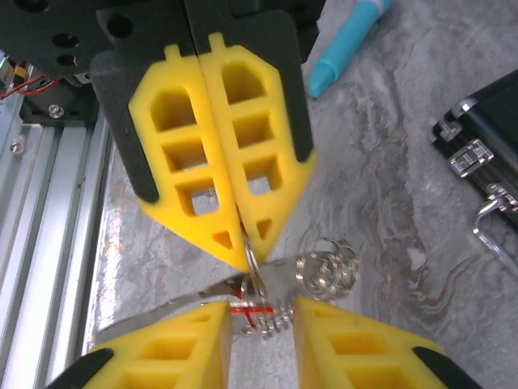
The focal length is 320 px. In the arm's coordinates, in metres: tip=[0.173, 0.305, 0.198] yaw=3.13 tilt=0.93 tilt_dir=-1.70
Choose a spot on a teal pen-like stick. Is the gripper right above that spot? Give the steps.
Teal pen-like stick: at (367, 11)
Spot straight below the gripper: (230, 342)
Error right in the picture: about 0.166 m
Error up in the picture: about 0.382 m
Picture right, in the arm's axes = (cos(yaw), sin(yaw)) = (cos(3.13), sin(3.13)) = (-1.000, 0.012)
Picture up, in the arm's axes = (-sin(yaw), cos(yaw)) = (-0.012, -1.000)
Move = error right * picture right + error up * picture up = 0.166 * (-1.000, 0.012) + 0.382 * (-0.012, -1.000) = (-0.171, -0.380) m
Target = tip + move = (0.173, 0.305) + (-0.171, -0.380) = (0.002, -0.075) m
Distance to move = sqrt((-0.171)^2 + (-0.380)^2) = 0.417 m
Lined up (within 0.02 m)? 0.417 >= 0.02, so no
